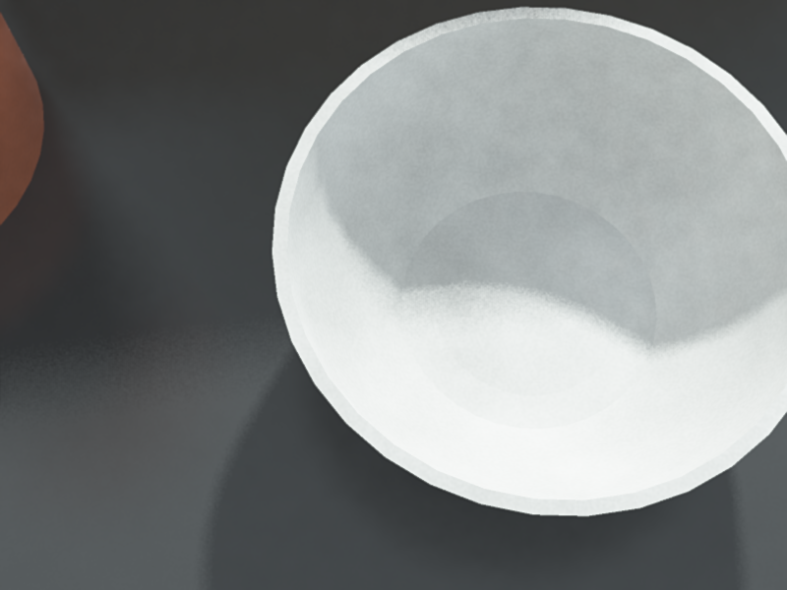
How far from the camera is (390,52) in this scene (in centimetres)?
24.6

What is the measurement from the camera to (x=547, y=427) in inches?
9.96

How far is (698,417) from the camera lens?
0.777ft

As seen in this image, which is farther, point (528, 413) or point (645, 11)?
point (645, 11)

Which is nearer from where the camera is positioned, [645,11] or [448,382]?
[448,382]

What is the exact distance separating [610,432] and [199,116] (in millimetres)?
134

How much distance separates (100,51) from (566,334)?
0.482ft

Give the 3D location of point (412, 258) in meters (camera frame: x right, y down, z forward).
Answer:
(0.005, -0.009, 0.269)

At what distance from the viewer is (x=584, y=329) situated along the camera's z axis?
0.263 metres

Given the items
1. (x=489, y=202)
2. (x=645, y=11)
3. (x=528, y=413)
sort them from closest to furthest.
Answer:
(x=528, y=413) < (x=489, y=202) < (x=645, y=11)

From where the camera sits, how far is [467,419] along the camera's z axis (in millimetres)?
252

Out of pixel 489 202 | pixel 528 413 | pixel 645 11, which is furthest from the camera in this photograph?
pixel 645 11

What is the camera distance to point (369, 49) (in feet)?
0.977

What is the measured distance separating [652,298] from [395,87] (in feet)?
0.264

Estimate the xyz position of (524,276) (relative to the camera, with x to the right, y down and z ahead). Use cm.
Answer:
(3.2, -0.4, 26.8)

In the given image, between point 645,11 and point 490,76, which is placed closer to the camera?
point 490,76

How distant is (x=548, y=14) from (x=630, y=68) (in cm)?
2.4

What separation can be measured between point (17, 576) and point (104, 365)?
0.052 meters

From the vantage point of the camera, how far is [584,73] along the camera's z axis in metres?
0.260

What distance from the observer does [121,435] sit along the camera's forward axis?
25.6 cm

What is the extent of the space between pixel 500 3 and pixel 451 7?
0.014m

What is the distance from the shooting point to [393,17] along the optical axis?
30.2 cm

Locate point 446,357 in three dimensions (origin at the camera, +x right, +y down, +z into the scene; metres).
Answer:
(0.013, 0.015, 0.260)
